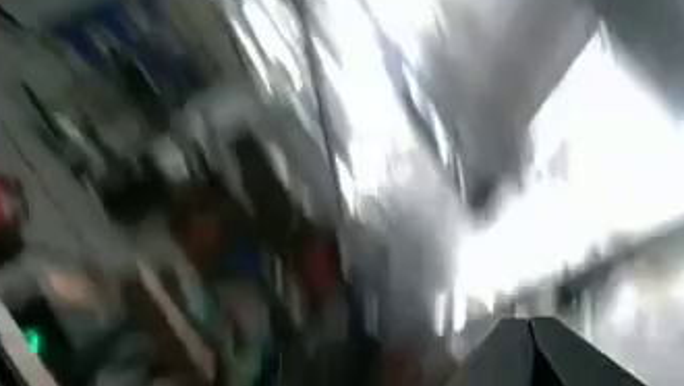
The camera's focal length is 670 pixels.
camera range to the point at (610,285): 2.08 metres
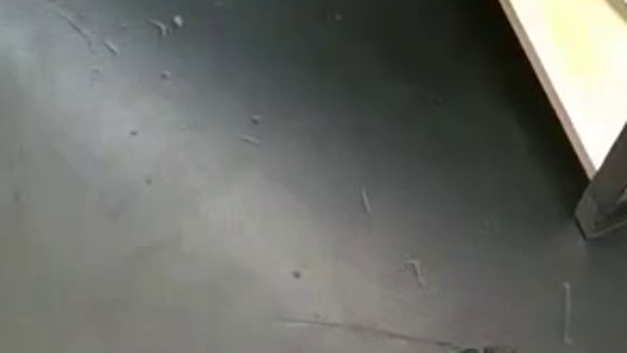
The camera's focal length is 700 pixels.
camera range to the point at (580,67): 0.22 metres
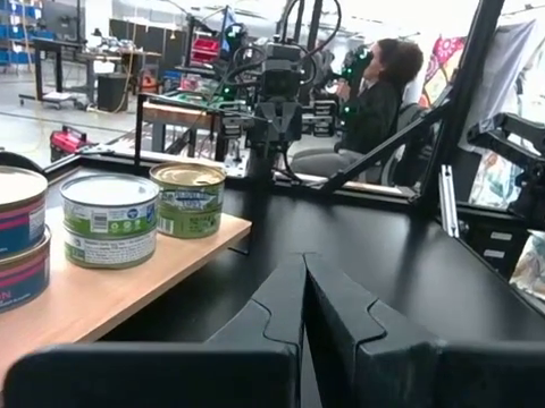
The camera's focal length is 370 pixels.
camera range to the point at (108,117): 4.24 metres
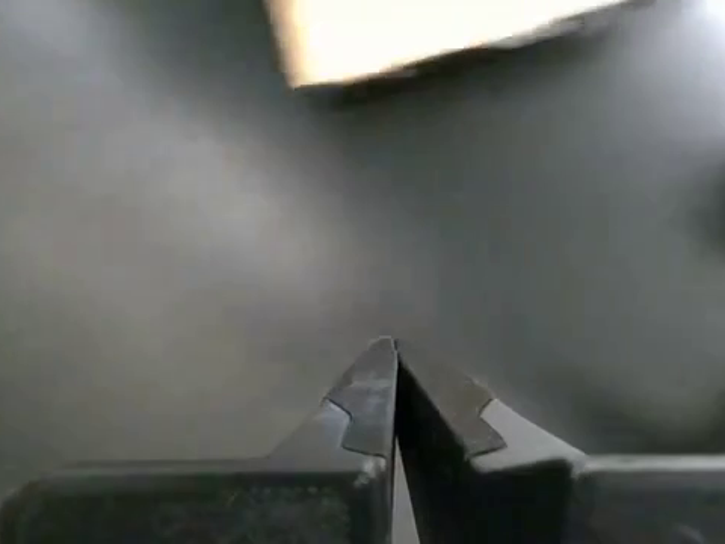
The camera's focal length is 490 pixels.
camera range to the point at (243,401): 0.28 metres
